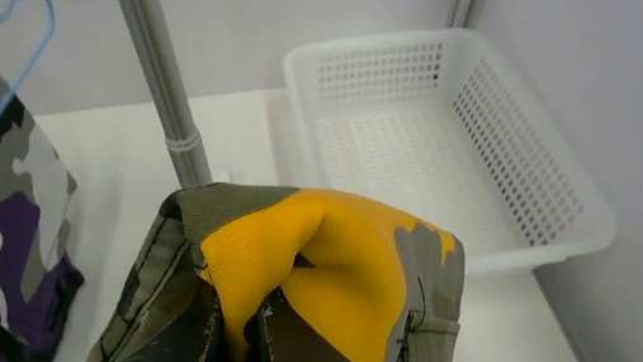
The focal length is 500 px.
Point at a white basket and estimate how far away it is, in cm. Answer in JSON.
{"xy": [420, 123], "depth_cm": 67.6}
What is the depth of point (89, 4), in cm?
62.1
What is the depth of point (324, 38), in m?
0.692
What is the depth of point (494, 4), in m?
0.614
